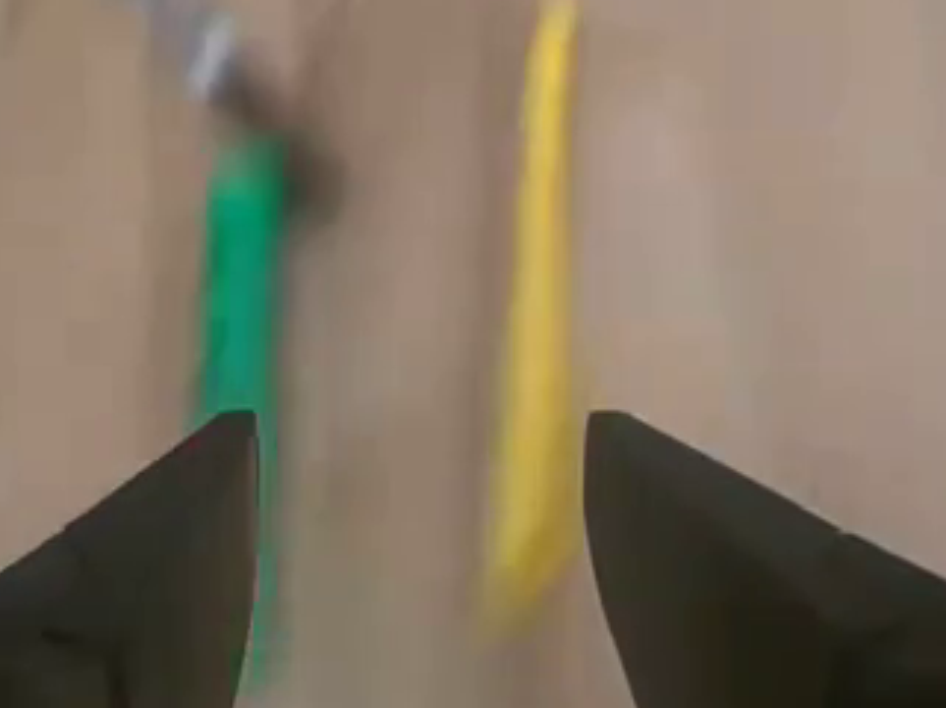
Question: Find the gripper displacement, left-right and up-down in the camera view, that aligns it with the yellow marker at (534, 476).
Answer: Relative to where the gripper currently aims, the yellow marker lies 3.0 cm to the right and 5.1 cm down.

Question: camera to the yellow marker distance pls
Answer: In camera coordinates, the yellow marker has a depth of 20.0 cm.

